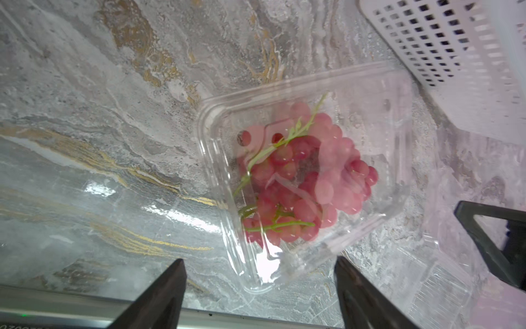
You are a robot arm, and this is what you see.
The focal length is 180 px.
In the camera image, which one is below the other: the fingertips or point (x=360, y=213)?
The fingertips.
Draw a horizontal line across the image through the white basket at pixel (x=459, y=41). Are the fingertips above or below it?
Below.
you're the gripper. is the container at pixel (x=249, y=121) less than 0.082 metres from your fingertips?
No.
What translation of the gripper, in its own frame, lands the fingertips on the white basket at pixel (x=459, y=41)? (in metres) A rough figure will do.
Right: 0.17 metres, up: 0.10 metres and forward: 0.13 metres.
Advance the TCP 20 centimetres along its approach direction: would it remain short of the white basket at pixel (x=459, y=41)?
No.
